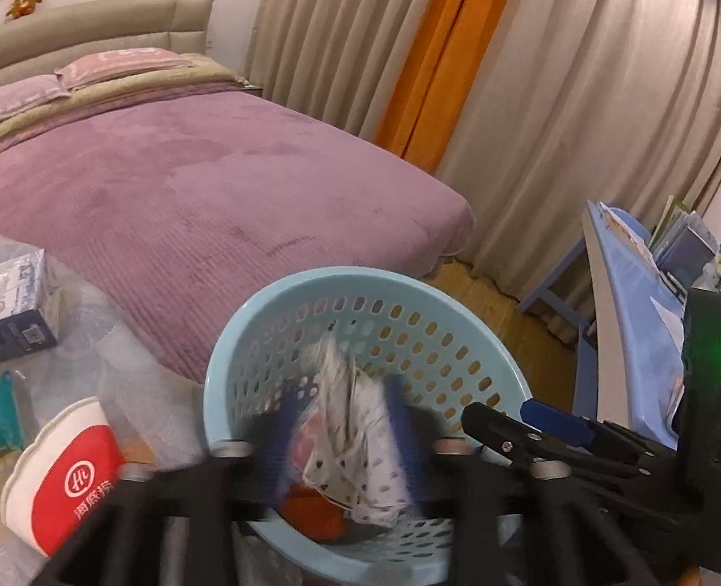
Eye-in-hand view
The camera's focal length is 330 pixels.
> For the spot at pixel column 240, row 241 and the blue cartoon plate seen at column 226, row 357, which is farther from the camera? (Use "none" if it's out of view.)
none
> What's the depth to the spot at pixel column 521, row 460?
10.5 cm
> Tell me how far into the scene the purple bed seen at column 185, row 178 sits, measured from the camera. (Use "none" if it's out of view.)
64.2 cm
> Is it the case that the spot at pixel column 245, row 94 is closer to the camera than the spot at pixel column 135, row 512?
no
